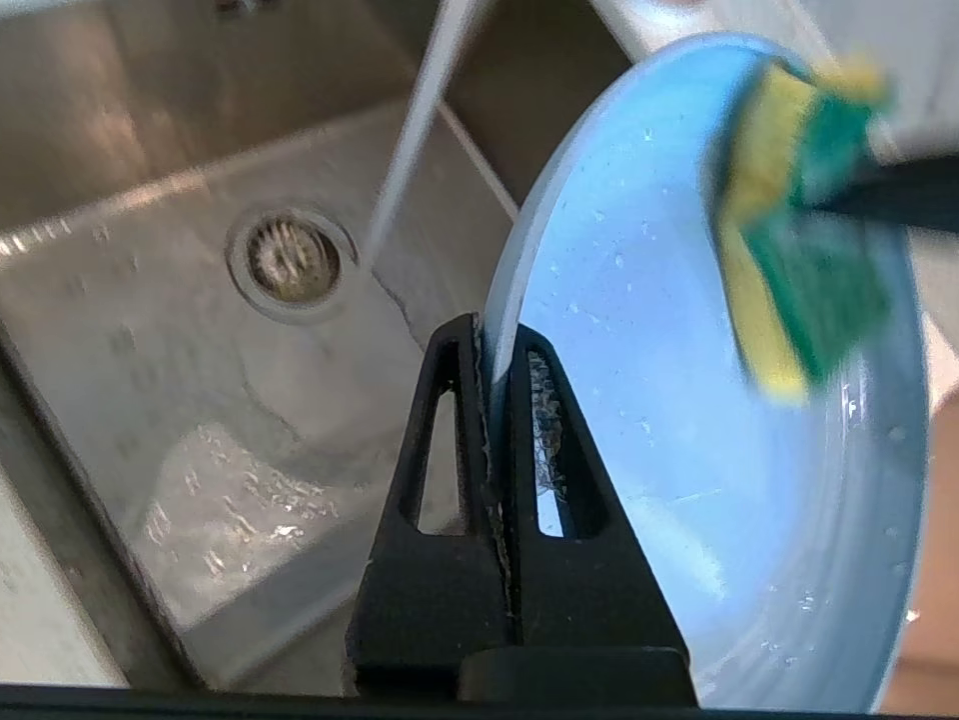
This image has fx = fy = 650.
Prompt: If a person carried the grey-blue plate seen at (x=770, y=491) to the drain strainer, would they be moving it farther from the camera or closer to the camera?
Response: Farther

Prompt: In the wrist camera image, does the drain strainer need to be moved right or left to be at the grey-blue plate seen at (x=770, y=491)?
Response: Right

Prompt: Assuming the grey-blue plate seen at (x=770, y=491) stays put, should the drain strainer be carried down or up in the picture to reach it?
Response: Down

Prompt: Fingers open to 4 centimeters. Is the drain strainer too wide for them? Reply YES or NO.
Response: YES

